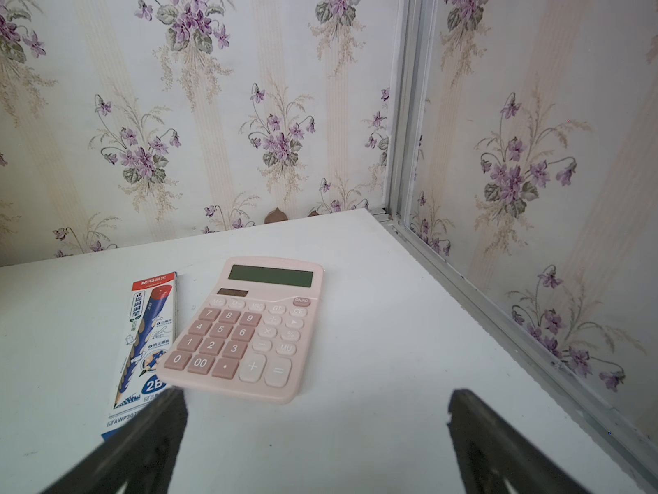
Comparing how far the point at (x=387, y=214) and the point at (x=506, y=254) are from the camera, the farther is the point at (x=387, y=214).
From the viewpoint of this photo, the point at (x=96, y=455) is 0.065 m away.
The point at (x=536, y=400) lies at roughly 0.231 m from the camera.
